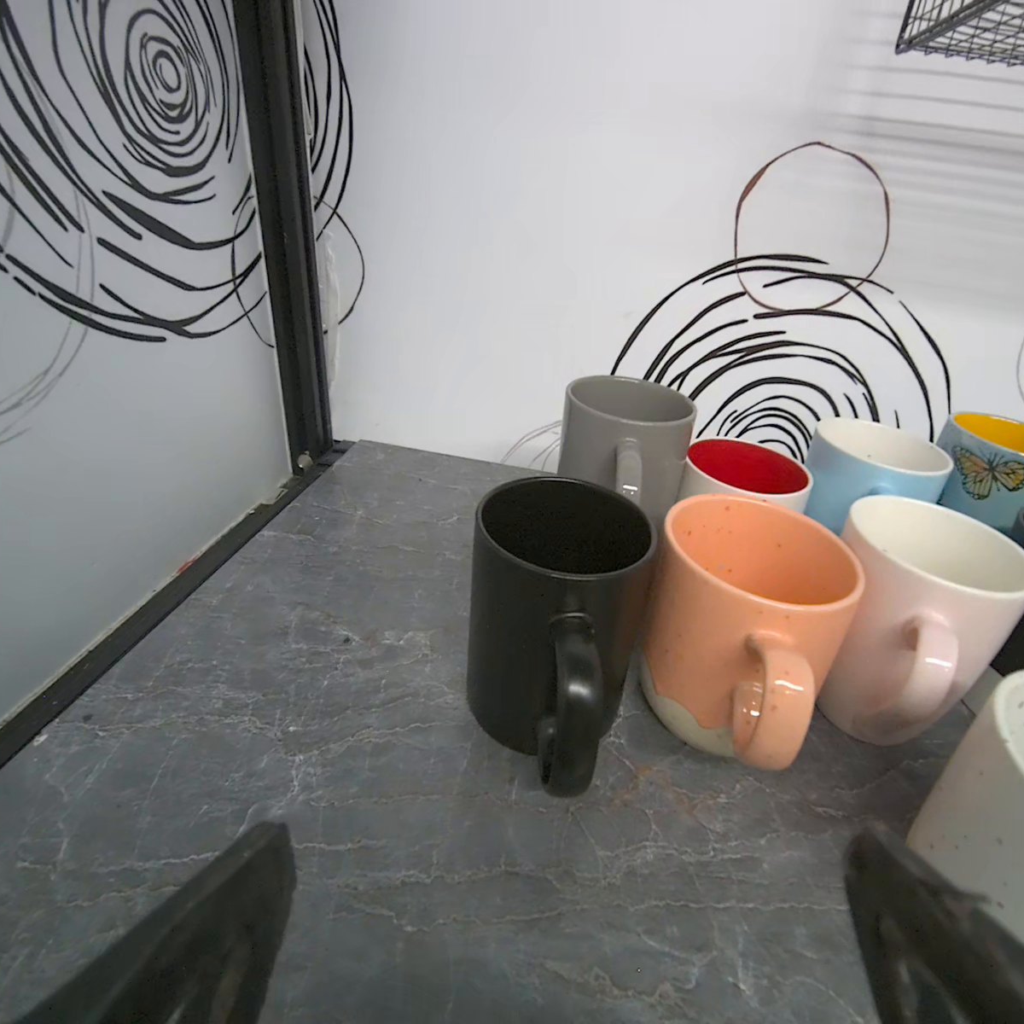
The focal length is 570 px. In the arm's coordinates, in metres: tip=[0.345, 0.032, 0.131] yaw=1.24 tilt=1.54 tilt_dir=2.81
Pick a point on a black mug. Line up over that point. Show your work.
Black mug: at (561, 538)
Spot straight below the gripper: below the image
Offset right in the image: about 0.005 m
Offset up in the image: about 0.194 m
Image right, in the arm's axes = (cos(yaw), sin(yaw)) = (cos(1.24), sin(1.24)) = (0.325, 0.946)
Image up, in the arm's axes = (-sin(yaw), cos(yaw)) = (-0.946, 0.325)
Move = offset right * image right + offset up * image up = 0.005 * (0.325, 0.946) + 0.194 * (-0.946, 0.325) = (-0.182, 0.068) m
Target = tip + move = (0.345, 0.032) + (-0.182, 0.068) = (0.163, 0.100) m
Length of the move = sqrt((-0.182)^2 + 0.068^2) = 0.194 m
Lined up already (within 0.02 m)? 0.194 >= 0.02, so no
